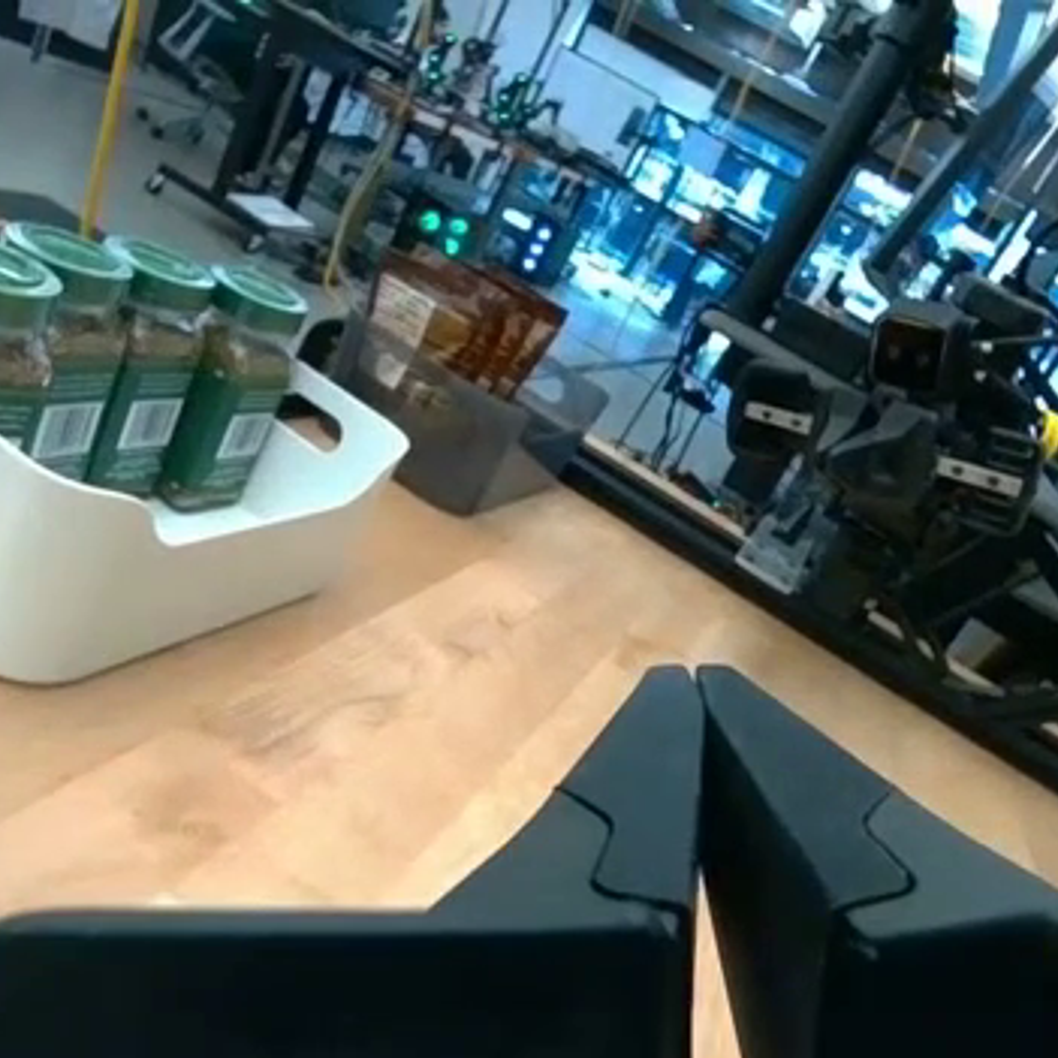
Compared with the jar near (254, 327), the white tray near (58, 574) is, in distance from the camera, closer.
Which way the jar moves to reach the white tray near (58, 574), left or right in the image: left.
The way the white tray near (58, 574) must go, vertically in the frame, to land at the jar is up.
